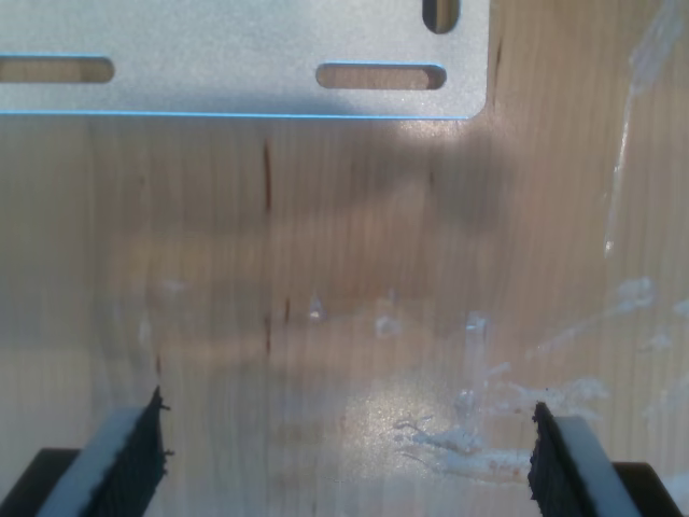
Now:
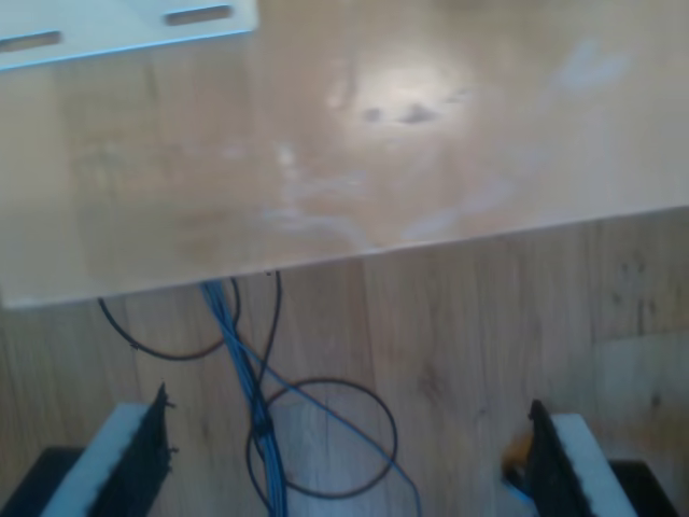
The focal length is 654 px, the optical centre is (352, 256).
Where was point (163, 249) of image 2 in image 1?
[250, 472]
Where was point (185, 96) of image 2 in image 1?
[360, 213]
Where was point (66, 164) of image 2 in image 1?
[106, 300]
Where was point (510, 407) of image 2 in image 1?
out of view
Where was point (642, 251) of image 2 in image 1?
out of view
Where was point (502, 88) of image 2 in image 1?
out of view
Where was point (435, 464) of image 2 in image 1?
out of view
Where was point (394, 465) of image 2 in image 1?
out of view
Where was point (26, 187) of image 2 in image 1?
[18, 332]
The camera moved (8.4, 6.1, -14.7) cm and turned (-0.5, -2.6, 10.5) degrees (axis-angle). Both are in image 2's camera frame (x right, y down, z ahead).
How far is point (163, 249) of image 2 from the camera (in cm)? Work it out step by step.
Same point in image 1: (250, 472)
Lens distortion: small
With the camera's turn undone = (250, 472) rotated by (0.5, 2.6, -10.5) degrees = (320, 477)
Parallax in y = 477 − 249 = 228 px
Pixels from centre = 477 − 256 = 221 px
Depth = (focal length × move down − pixels from centre × move ahead) ÷ parallax = (654 × 6.1 − 221 × (-14.7)) ÷ 228 = (3989.4 − (-3248.7)) ÷ 228 = 7238.1 ÷ 228 = 31.7 cm
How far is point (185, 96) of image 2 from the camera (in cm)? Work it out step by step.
Same point in image 1: (360, 213)
Lens distortion: small
With the camera's turn undone = (360, 213) rotated by (0.5, 2.6, -10.5) degrees = (381, 204)
Parallax in x = 381 − 185 = 196 px
Pixels from centre = 381 − 352 = 29 px
Depth = (focal length × move right − pixels from centre × move ahead) ÷ parallax = (654 × 8.4 − 29 × (-14.7)) ÷ 196 = (5493.6 − (-426.3)) ÷ 196 = 5919.9 ÷ 196 = 30.2 cm
